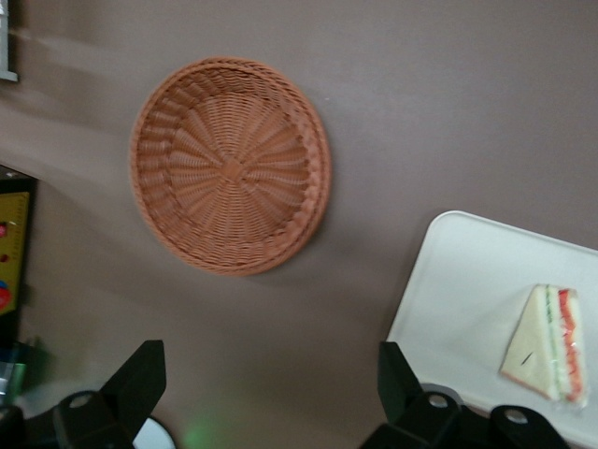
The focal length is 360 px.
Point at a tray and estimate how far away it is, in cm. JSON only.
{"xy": [478, 268], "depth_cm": 49.8}
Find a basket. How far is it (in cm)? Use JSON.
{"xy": [231, 154], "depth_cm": 52.5}
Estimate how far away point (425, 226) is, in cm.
50.3
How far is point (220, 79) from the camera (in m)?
0.486
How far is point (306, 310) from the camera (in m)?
0.564
